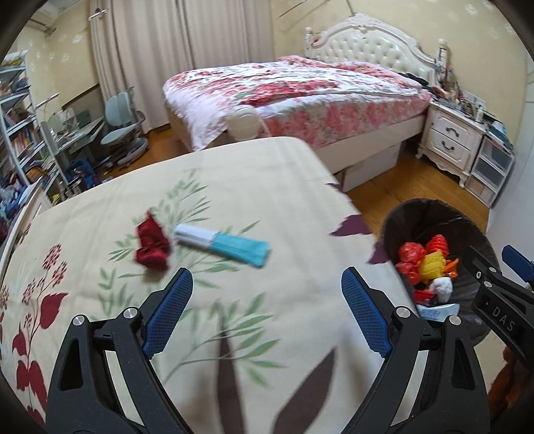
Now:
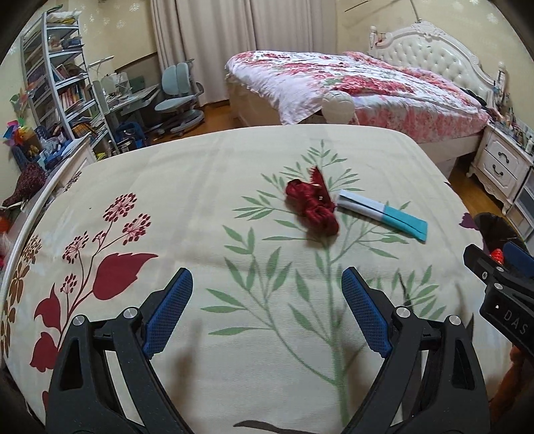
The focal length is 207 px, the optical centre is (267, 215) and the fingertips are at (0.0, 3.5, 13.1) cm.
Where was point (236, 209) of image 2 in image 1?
[110, 253]
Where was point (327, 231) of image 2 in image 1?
[156, 267]
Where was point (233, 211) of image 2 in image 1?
[108, 255]
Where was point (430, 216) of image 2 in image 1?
[282, 233]
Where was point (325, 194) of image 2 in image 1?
[161, 232]
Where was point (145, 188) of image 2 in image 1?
[66, 238]
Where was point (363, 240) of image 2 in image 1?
[190, 272]
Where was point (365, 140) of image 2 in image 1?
[241, 157]
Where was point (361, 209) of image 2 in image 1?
[191, 241]
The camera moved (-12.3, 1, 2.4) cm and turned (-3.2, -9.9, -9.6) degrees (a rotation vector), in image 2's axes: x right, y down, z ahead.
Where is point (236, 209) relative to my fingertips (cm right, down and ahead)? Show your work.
Match in image 1: (110, 253)
Lens distortion: too large to triangulate
Depth ≈ 19.3 cm
Right of the camera = (x - centre x) * depth / focal length = (236 - 267) * 19.3 / 207 = -2.9 cm
Down from the camera = (y - centre y) * depth / focal length = (209 - 215) * 19.3 / 207 = -0.6 cm
From the fingertips = (right, down, depth) - fingertips = (-2.9, -0.6, 19.3) - (0.0, 3.5, 13.1) = (-2.9, -4.1, 6.2) cm
Between the fingers? no
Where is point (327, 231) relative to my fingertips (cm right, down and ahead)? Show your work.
Match in image 1: (156, 267)
Lens distortion: too large to triangulate
Depth ≈ 15.3 cm
Right of the camera ≈ 4.6 cm
Down from the camera ≈ 1.2 cm
From the fingertips = (right, down, depth) - fingertips = (4.6, 1.2, 15.3) - (0.0, 3.5, 13.1) = (4.6, -2.3, 2.2) cm
Between the fingers? no
